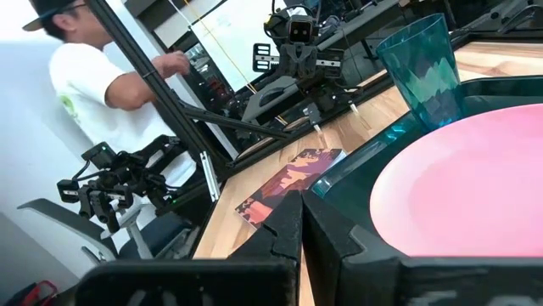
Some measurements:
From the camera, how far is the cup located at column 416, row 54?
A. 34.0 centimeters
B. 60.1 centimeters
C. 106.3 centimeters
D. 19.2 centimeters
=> A
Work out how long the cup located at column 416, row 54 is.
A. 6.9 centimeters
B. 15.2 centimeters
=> B
